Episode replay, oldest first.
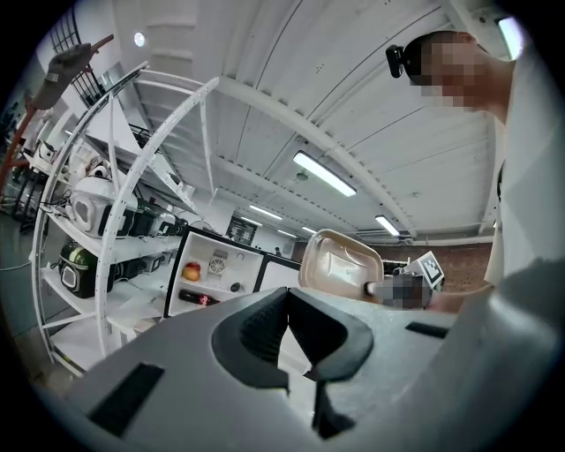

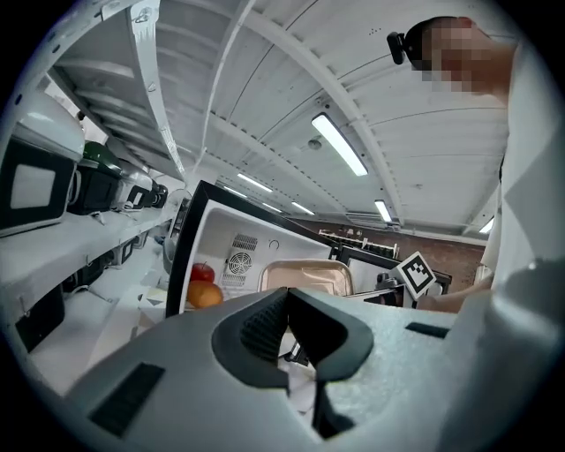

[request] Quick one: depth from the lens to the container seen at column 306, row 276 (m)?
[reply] 0.20m.
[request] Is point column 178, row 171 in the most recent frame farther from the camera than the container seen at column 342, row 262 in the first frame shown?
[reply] Yep.
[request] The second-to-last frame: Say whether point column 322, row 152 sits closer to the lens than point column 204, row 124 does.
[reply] Nope.
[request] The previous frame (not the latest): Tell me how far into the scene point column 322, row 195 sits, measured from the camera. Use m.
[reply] 3.15m.
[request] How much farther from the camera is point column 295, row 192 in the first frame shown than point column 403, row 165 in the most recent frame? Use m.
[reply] 1.80m.
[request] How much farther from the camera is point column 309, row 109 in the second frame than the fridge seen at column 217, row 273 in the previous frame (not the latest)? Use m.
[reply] 0.73m.
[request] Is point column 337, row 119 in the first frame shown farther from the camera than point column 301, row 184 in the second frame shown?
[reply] Nope.
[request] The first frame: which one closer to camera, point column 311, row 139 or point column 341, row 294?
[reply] Point column 341, row 294.
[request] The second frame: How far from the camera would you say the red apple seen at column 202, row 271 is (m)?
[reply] 0.31m.
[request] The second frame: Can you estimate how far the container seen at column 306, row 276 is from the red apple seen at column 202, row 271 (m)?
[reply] 0.28m.
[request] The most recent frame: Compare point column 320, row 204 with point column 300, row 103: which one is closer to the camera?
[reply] Point column 300, row 103.
